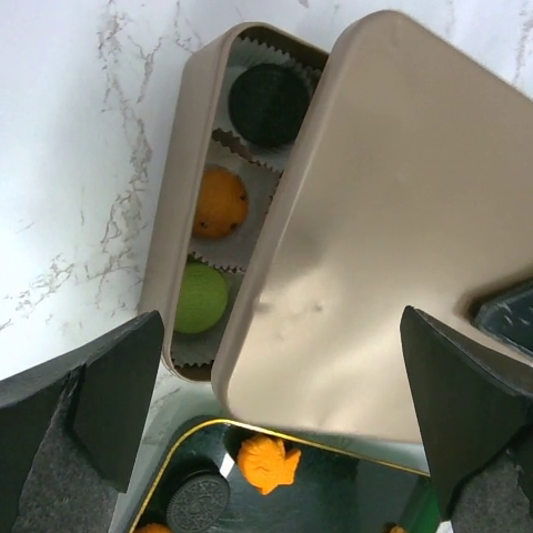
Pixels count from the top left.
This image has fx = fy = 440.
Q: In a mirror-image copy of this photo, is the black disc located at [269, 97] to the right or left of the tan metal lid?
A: right
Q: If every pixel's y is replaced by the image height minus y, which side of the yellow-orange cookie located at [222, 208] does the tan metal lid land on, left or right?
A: right
